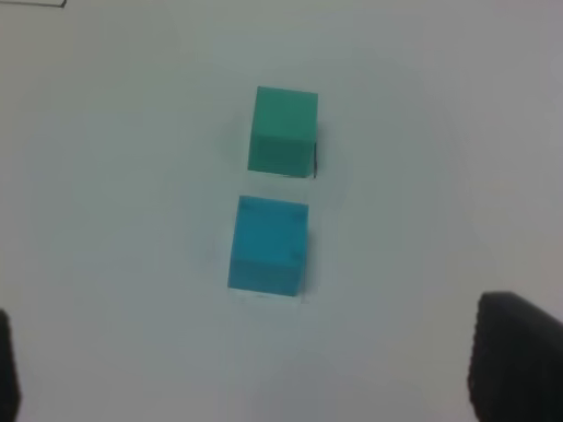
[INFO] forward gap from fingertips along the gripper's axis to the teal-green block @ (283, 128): 27.9 centimeters
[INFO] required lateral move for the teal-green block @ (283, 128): Right
